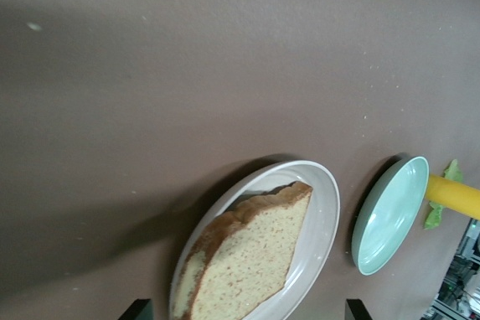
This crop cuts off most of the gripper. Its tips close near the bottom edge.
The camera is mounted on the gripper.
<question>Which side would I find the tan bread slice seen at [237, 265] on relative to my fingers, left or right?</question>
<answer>left</answer>
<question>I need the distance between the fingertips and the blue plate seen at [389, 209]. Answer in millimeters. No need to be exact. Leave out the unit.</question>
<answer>428</answer>
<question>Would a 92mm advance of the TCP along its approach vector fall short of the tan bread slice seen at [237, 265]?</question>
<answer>no</answer>
